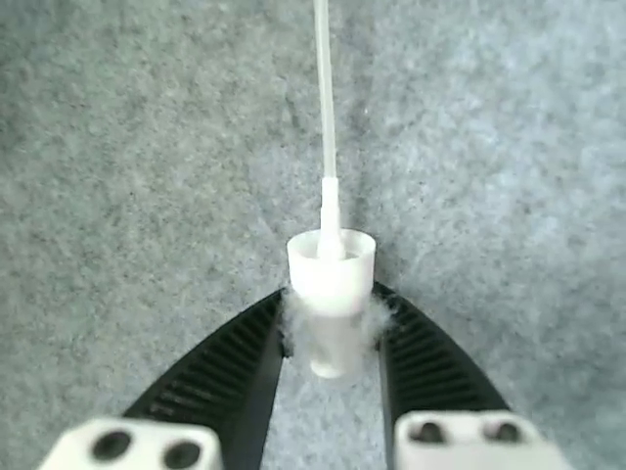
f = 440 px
What depth does the camera see the spot at (260, 45) at? I need it in mm. No need to be exact. -> ~116 mm.
How far is the spot at (565, 420) from me, looking through this camera? I need it in mm. No need to be exact. -> ~126 mm.
Now determine: the spot at (17, 206) or the spot at (608, 349), which is farther from the camera? -> The spot at (17, 206).
What depth would a depth sensor at the camera report for the spot at (67, 27)? I need it in mm. No need to be exact. -> ~127 mm.
